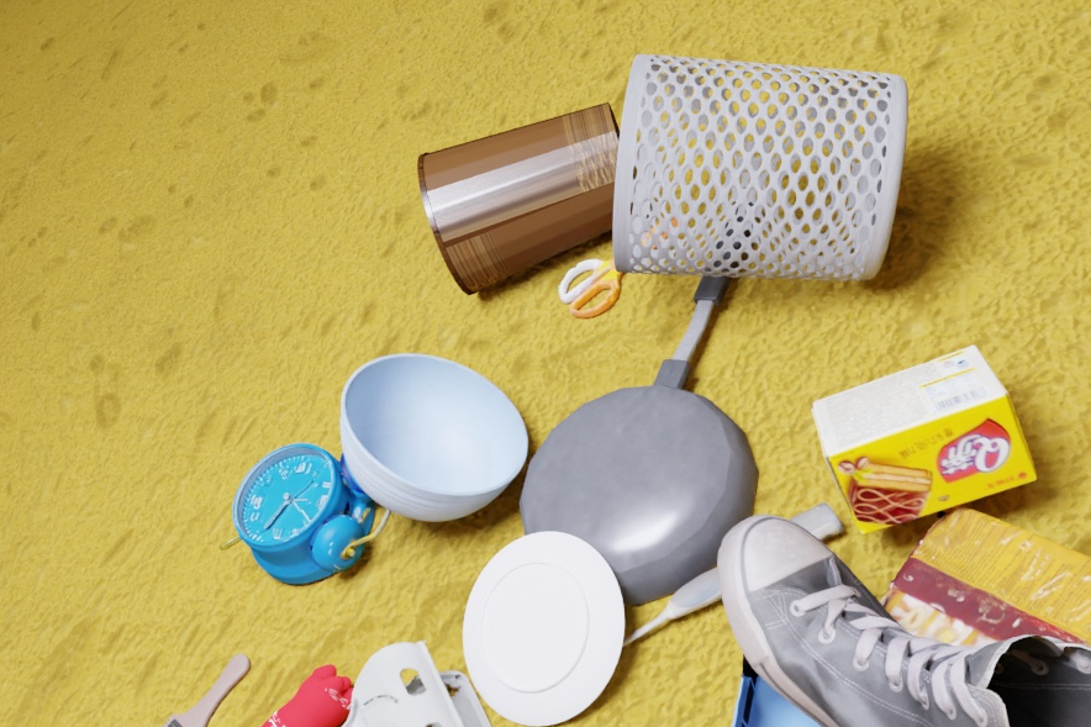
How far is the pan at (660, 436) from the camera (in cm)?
85.0
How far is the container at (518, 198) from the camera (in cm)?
99.3
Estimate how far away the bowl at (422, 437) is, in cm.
89.4
